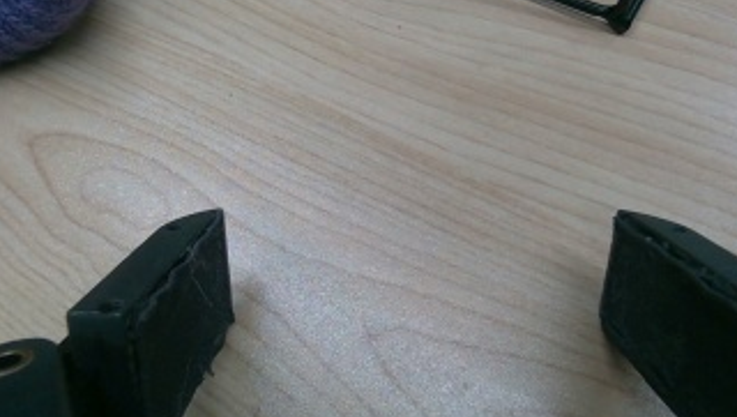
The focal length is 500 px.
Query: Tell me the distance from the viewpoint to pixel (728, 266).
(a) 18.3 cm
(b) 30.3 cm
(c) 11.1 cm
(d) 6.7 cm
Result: d
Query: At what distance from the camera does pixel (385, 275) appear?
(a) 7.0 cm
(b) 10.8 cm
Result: b
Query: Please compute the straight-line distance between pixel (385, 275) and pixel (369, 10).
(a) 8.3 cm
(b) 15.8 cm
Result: a
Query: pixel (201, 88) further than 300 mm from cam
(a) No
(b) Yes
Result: a
